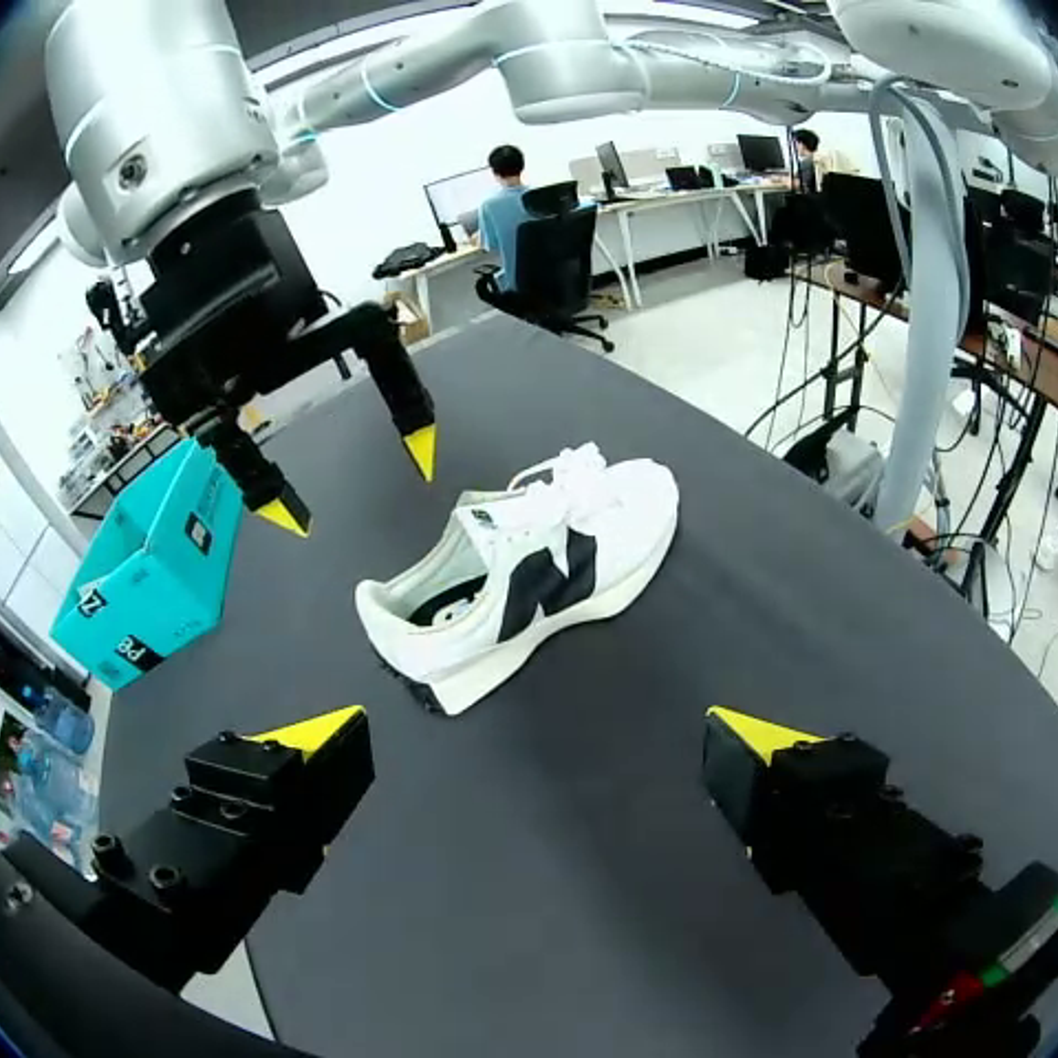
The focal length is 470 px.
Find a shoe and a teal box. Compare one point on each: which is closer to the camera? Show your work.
Shoe: at (534, 560), depth ≈ 33.0 cm
Teal box: at (153, 578), depth ≈ 43.8 cm
Compare the depths: 33.0 < 43.8
Closer to the camera: shoe
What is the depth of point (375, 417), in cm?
81.4
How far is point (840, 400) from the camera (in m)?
1.652
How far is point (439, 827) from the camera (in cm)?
28.6
